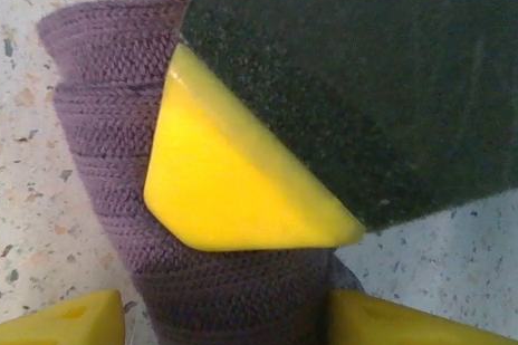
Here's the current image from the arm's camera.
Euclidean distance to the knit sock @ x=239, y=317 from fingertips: 0.009 m
